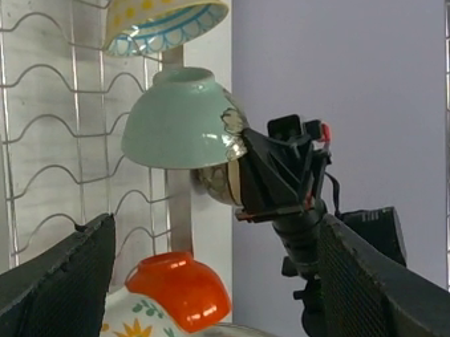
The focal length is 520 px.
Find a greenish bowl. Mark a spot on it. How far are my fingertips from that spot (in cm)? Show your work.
Where the fingertips would meet: at (210, 246), depth: about 14.8 cm
Greenish bowl: at (185, 124), depth: about 40.6 cm
Ahead = object depth - fingertip depth = 40.6 - 14.8 = 25.8 cm
Right of the fingertips: about -3.4 cm
Down from the fingertips: about -5.3 cm
Straight-line distance = sqrt(ahead^2 + right^2 + down^2) = sqrt(25.8^2 + (-3.4)^2 + (-5.3)^2) = 26.6 cm
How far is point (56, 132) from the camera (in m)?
0.466
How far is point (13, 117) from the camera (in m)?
0.416
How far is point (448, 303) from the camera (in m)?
0.086
